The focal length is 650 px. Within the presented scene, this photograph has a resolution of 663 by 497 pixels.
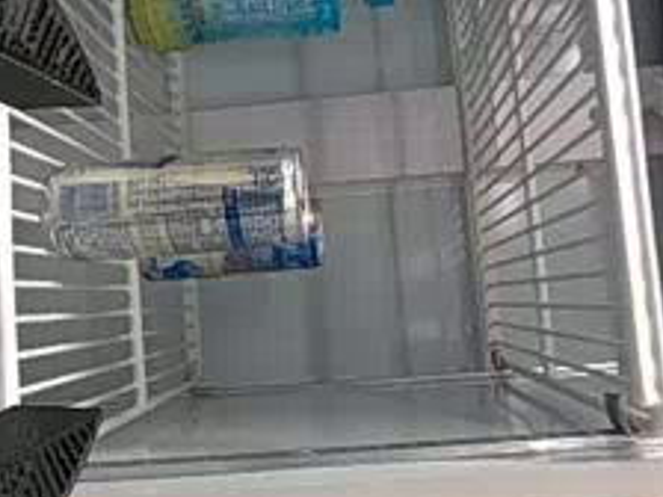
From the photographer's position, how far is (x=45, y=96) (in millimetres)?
165

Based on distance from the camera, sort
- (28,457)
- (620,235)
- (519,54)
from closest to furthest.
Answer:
(28,457), (620,235), (519,54)

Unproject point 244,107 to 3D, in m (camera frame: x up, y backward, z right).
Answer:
(0.137, -0.628, -0.086)

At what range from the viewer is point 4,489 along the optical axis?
0.421 ft

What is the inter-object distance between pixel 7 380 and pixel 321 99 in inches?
16.57

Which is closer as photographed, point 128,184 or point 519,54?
point 128,184

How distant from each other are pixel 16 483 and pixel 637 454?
250 millimetres

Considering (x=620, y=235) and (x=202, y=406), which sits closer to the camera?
(x=620, y=235)

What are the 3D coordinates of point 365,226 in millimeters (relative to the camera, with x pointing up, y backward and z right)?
(21, -624, 32)

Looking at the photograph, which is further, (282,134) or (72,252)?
(282,134)

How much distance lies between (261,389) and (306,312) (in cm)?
8.4

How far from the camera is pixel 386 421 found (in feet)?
1.287

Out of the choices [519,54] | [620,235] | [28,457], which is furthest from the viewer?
[519,54]

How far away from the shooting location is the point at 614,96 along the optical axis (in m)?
0.275

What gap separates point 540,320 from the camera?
0.428 meters

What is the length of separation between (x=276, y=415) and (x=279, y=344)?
0.176 meters

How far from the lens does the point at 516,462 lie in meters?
0.281

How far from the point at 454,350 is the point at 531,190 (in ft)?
0.729

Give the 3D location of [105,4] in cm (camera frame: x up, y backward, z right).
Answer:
(17.4, -45.3, -16.1)

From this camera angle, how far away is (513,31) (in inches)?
17.14

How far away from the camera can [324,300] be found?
62.1 centimetres

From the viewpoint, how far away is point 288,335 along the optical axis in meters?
0.619

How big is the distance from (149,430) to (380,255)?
0.291 meters
